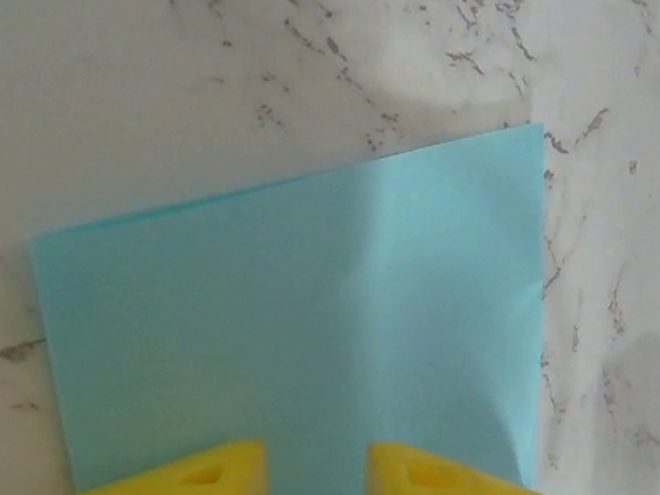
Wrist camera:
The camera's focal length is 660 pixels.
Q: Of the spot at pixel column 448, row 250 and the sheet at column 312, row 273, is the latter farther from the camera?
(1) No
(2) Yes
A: 1
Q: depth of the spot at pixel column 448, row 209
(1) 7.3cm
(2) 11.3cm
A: 2
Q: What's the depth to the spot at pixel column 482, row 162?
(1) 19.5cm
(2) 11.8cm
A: 2
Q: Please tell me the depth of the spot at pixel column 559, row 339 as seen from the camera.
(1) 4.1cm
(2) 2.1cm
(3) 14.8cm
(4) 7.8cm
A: 3
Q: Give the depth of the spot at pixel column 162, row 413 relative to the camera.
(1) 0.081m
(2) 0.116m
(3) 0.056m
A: 1
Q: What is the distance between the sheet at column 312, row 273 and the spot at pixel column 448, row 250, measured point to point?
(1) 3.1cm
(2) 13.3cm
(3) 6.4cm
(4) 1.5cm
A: 1
